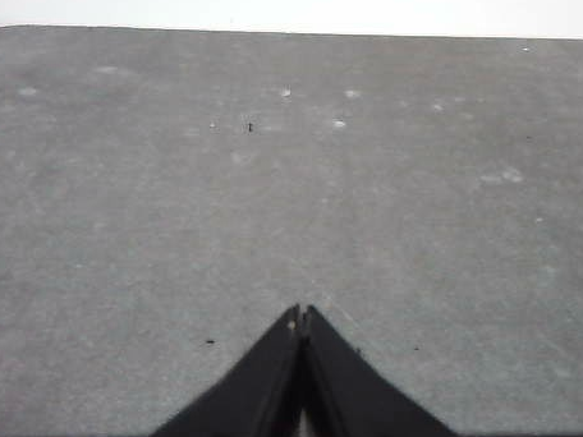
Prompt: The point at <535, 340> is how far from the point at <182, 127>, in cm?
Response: 31.8 cm.

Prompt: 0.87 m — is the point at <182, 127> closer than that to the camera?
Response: Yep.

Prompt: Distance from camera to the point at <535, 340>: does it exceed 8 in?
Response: Yep.

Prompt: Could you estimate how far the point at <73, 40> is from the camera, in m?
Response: 0.666 m.

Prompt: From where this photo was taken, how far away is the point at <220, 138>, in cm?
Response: 46.9 cm.

